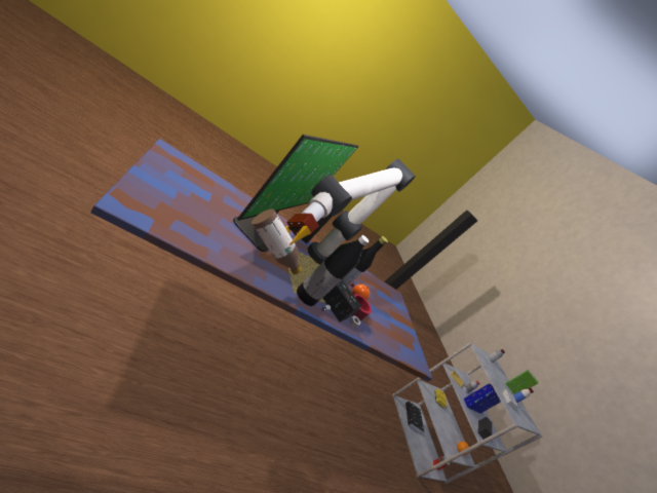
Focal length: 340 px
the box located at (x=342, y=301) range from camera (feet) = 4.1
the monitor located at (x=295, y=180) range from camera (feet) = 3.8
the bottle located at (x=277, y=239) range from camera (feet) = 2.9
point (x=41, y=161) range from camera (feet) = 6.4
